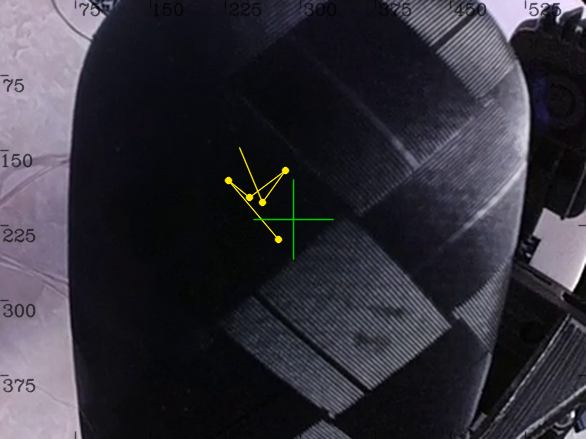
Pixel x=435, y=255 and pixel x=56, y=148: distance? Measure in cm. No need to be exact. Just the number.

41

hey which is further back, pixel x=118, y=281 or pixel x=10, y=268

pixel x=10, y=268

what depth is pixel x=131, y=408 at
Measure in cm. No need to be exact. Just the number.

6

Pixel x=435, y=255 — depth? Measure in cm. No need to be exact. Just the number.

6

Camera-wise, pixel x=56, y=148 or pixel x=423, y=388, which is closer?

pixel x=423, y=388

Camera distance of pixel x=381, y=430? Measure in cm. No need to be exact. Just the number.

7

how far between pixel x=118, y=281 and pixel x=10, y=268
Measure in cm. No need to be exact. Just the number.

31

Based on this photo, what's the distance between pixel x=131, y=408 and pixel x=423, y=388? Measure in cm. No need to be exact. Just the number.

4

